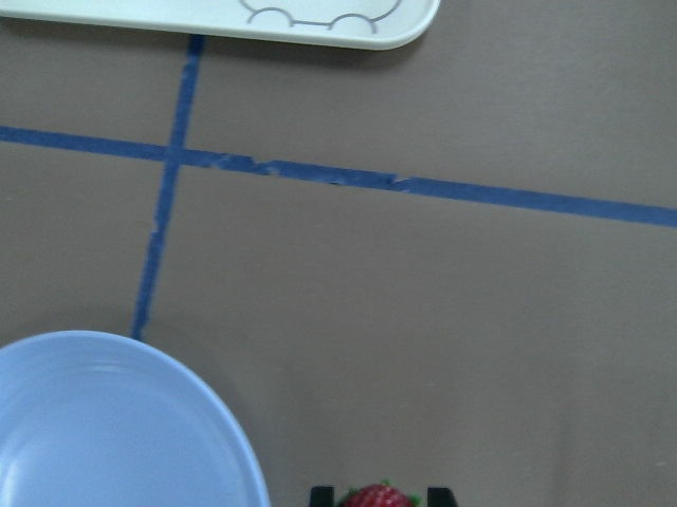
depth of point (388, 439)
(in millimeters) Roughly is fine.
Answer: 251 millimeters
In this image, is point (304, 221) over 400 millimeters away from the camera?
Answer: no
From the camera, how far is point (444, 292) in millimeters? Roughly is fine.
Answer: 259 millimeters
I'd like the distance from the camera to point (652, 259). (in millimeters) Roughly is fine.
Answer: 251 millimeters
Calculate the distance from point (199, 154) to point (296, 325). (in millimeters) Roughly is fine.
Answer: 115 millimeters
